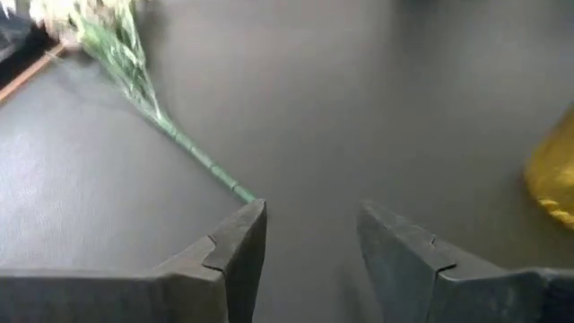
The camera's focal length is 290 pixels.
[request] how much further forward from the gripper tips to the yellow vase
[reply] That'd be 28 millimetres.
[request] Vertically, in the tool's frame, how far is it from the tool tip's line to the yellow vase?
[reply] A correction of 5 millimetres up.
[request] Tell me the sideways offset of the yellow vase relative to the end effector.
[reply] I'd say 111 millimetres to the right.
